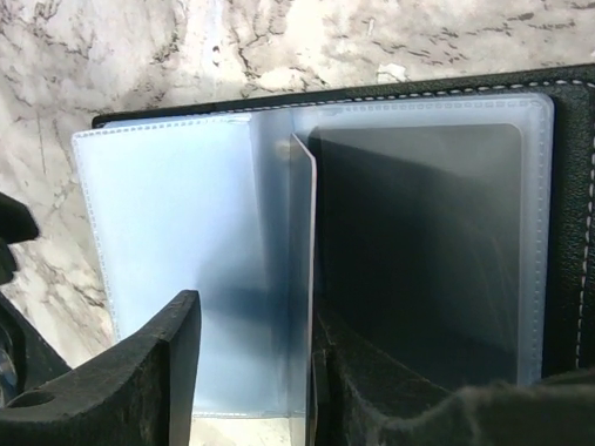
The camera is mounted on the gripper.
The surface at (x=160, y=324) and the surface at (x=329, y=263) are 4.9 centimeters apart.
A straight line from the surface at (x=419, y=66) to the surface at (x=210, y=202) would be 6.7 centimeters long.
The scene depth at the surface at (x=160, y=324) is 11.2 centimeters.
